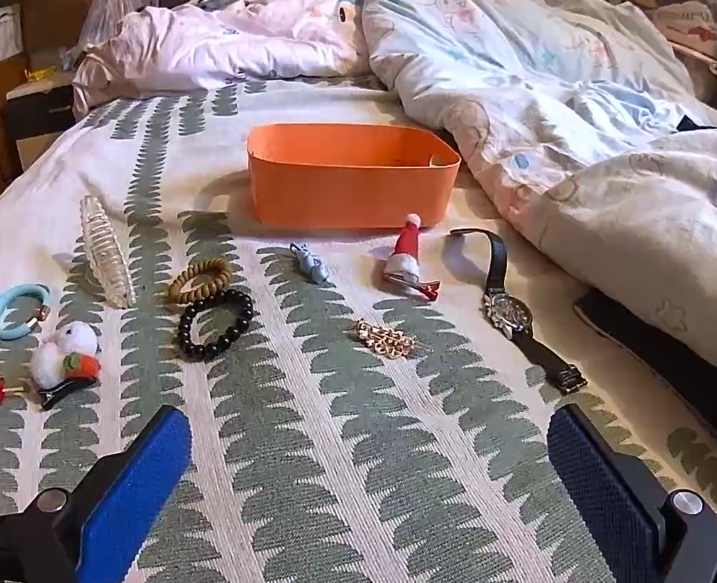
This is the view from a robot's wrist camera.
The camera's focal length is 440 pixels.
How far into the scene is the surface at (12, 208), counting from the camera in centimeters? Tell me briefly. Answer: Somewhere near 44.4 centimetres.
what is distance between the surface at (12, 208) and the surface at (292, 156)
In centimeters, please. Answer in a sentence. Answer: My estimate is 38.9 centimetres.
how far is the surface at (630, 154) from the surface at (261, 496) in real life
In centimeters, please. Tell me briefly. Answer: Around 42.2 centimetres, point to point.
Range to the surface at (261, 496) in centimeters? Tell me briefly. Answer: Approximately 20.4 centimetres.
